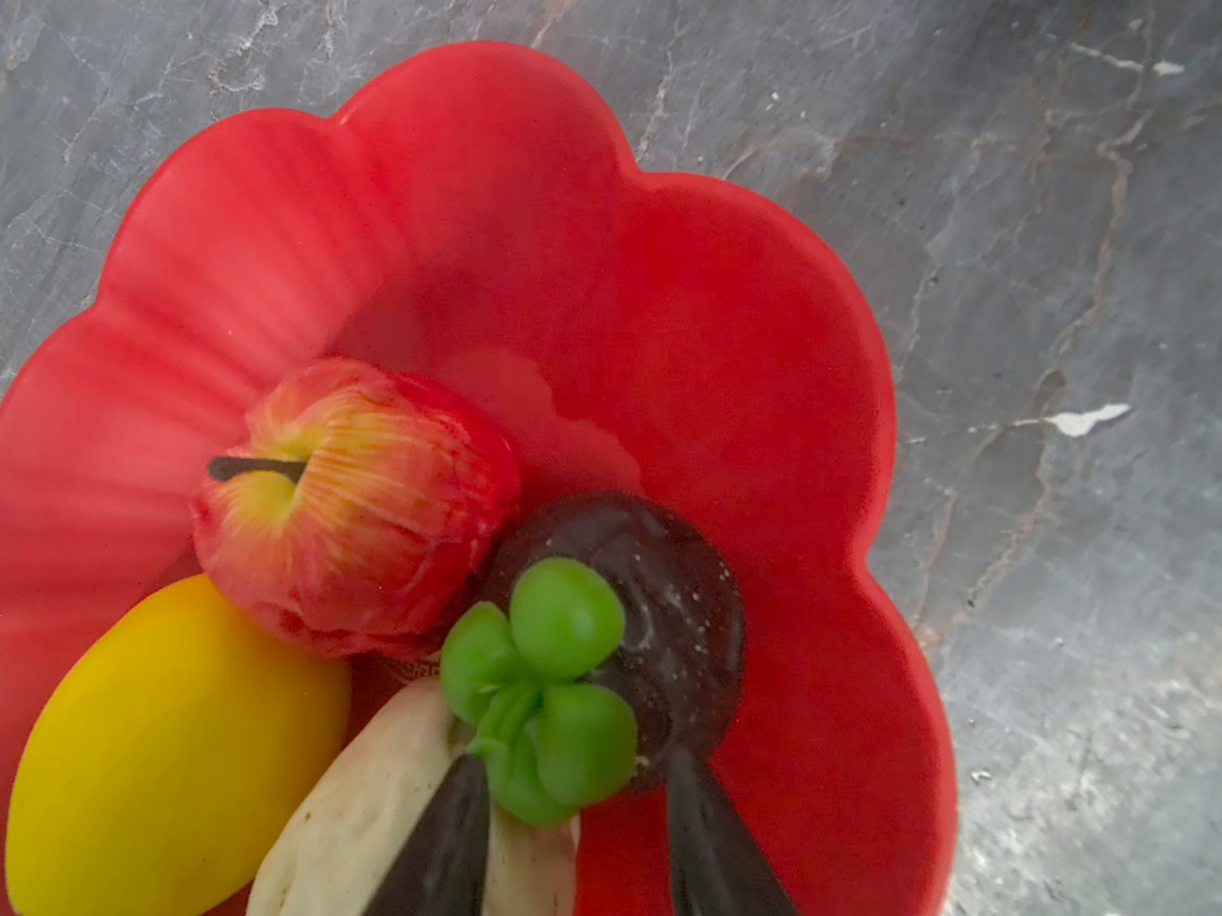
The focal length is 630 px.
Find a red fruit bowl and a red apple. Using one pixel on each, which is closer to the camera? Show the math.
Red fruit bowl: pixel (451, 233), depth ≈ 18.4 cm
Red apple: pixel (351, 515), depth ≈ 12.6 cm
Depths: 12.6 < 18.4
Closer: red apple
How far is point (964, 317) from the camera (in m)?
0.163
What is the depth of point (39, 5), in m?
0.293
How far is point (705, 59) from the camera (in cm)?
19.3
